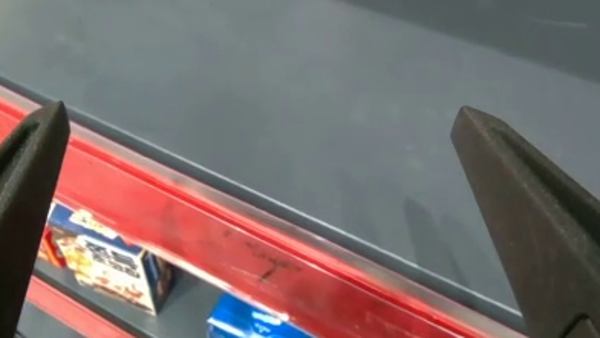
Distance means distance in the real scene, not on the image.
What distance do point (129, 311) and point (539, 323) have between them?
0.552m

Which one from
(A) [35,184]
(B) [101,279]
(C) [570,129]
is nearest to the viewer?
(A) [35,184]

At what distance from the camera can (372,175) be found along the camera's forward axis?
243 mm

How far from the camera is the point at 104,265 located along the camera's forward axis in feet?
1.761

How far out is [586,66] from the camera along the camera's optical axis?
298 millimetres

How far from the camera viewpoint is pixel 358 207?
23.2cm

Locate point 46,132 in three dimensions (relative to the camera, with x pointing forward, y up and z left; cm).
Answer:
(10.2, 0.8, 5.6)

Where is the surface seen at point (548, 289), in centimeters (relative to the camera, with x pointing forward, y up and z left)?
(9.8, -2.1, -4.4)

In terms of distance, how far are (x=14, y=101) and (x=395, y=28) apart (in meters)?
0.218

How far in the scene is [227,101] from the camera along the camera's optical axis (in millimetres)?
253

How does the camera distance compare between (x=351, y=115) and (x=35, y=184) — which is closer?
(x=35, y=184)

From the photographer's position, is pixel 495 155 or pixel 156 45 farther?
pixel 156 45

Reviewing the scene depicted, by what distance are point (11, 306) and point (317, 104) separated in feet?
0.637

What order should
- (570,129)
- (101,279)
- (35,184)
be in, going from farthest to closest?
(101,279), (570,129), (35,184)

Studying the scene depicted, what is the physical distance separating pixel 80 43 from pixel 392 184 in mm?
182

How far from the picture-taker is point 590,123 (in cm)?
27.8

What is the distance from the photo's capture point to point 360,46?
0.284 meters

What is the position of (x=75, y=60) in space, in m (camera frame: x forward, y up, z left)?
(0.253, 0.059, 0.122)

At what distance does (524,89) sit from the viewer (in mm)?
284

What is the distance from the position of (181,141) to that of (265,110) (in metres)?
0.046

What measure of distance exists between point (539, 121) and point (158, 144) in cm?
19.5

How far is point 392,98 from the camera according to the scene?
0.268 m
